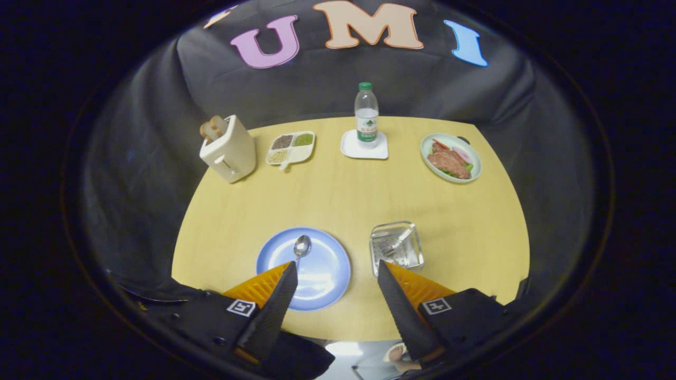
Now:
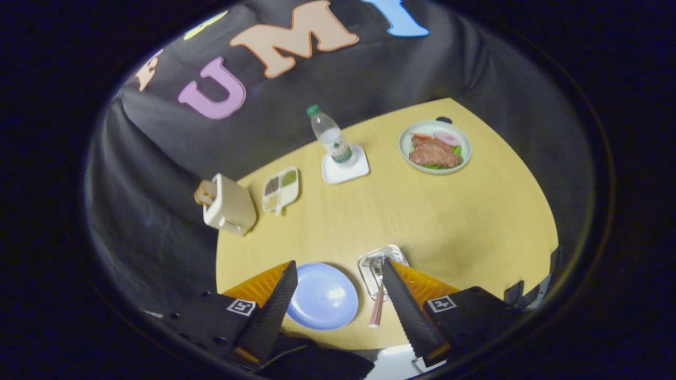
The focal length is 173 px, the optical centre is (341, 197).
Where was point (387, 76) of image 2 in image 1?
[432, 86]
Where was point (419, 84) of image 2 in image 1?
[453, 104]
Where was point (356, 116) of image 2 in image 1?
[385, 110]
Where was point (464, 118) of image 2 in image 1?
[480, 145]
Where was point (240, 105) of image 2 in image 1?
[284, 62]
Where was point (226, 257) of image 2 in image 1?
[203, 203]
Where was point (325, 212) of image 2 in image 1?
[332, 181]
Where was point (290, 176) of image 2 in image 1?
[305, 138]
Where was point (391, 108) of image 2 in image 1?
[420, 114]
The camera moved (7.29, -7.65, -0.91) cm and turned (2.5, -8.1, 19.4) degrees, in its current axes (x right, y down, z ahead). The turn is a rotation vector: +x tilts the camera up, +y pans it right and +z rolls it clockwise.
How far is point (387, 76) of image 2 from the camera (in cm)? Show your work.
Same point in image 1: (432, 86)
Lens distortion: too large to triangulate
Estimated depth ≈ 47.0 cm
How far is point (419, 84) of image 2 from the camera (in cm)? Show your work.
Same point in image 1: (453, 104)
Lens distortion: too large to triangulate
Estimated depth ≈ 48.7 cm
